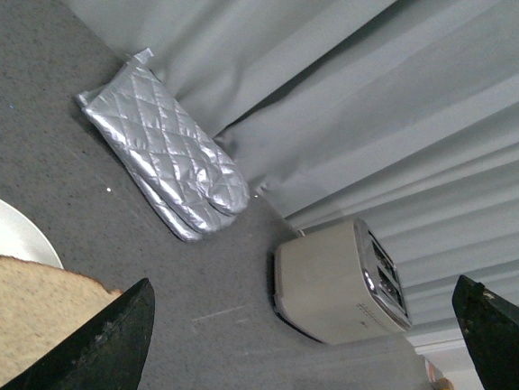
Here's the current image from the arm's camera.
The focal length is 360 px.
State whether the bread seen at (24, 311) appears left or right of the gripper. left
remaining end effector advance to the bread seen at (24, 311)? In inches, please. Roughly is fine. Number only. 5
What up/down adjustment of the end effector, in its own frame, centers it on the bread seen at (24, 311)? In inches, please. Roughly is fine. 5 down
